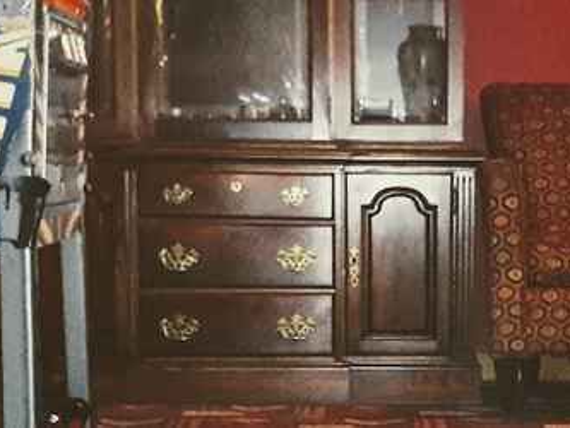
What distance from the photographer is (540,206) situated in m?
4.20

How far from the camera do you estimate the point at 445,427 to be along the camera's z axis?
357 cm

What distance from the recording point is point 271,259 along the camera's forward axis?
381cm

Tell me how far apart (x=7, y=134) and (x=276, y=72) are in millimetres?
1885

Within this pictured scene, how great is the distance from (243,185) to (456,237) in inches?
21.8

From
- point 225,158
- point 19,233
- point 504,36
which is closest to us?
point 19,233

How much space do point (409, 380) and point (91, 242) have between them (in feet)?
2.92

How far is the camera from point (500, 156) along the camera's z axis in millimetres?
4092

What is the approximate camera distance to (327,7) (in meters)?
3.92

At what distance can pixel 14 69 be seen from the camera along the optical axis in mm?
2134

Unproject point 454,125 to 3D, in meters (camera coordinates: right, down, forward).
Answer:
(0.45, -0.23, 3.97)

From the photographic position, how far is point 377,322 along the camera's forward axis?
151 inches

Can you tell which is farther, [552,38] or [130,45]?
[552,38]

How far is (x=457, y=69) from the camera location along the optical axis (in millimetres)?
3961

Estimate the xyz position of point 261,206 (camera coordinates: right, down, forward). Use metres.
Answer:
(-0.06, -0.02, 3.79)

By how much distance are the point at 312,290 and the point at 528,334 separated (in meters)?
0.55

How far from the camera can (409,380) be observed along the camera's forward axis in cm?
382

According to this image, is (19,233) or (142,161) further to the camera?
(142,161)

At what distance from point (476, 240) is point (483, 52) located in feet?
2.28

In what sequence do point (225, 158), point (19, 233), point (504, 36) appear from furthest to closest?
1. point (504, 36)
2. point (225, 158)
3. point (19, 233)

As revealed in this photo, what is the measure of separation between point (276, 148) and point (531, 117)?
0.82m

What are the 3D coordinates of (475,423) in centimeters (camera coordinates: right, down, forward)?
(46, 51, 362)

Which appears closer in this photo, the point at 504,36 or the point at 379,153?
the point at 379,153
